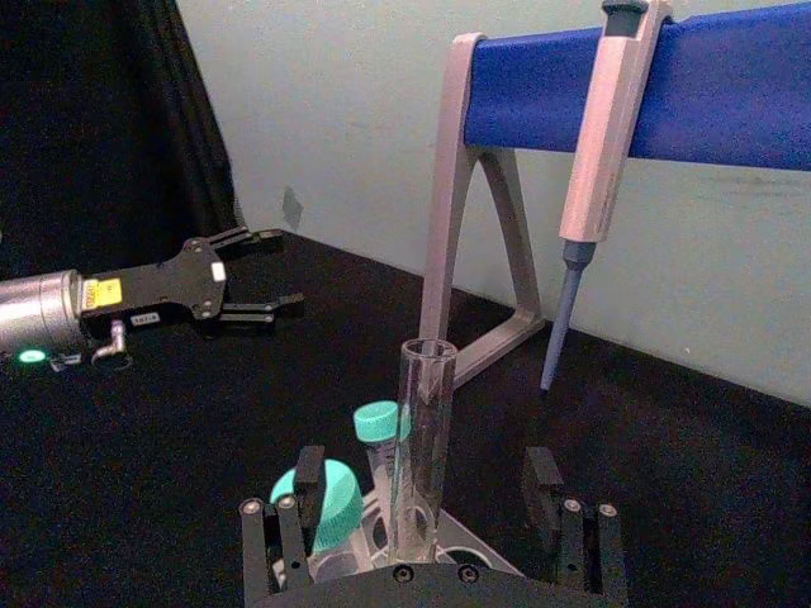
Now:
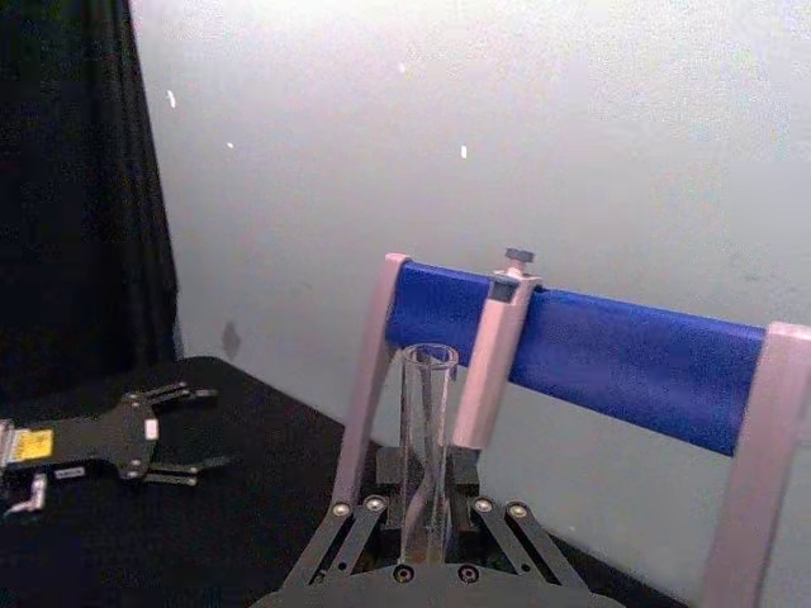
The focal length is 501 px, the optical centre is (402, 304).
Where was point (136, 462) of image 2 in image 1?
[208, 303]
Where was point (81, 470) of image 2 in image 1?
[156, 316]
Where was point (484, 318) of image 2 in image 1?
[598, 67]
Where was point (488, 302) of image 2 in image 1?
[603, 42]
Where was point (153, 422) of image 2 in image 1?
[220, 265]
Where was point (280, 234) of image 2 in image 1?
[326, 73]
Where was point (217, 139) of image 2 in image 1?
out of view
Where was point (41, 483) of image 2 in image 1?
[118, 328]
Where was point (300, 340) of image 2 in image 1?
[363, 192]
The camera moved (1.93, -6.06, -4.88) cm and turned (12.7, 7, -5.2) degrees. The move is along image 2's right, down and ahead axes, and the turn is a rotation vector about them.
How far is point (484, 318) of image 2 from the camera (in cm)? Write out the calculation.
Same point in image 1: (598, 67)
Lens distortion: small
Without the rotation = (598, 67) rotated by (-12.7, -7, 5.2) degrees = (533, 212)
Parallax in y = 212 − 318 = -106 px
Pixels from centre = 212 − 304 = -92 px
Depth = (focal length × move down − pixels from centre × move ahead) ÷ parallax = (501 × (-6.06) − (-92) × (-4.88)) ÷ (-106) = (-3036.06 − 448.96) ÷ (-106) = -3485.02 ÷ (-106) = 32.9 cm
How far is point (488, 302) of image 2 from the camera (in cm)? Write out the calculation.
Same point in image 1: (603, 42)
Lens distortion: small
Without the rotation = (603, 42) rotated by (-12.7, -7, 5.2) degrees = (538, 192)
Parallax in y = 192 − 302 = -110 px
Pixels from centre = 192 − 304 = -112 px
Depth = (focal length × move down − pixels from centre × move ahead) ÷ parallax = (501 × (-6.06) − (-112) × (-4.88)) ÷ (-110) = (-3036.06 − 546.56) ÷ (-110) = -3582.62 ÷ (-110) = 32.6 cm
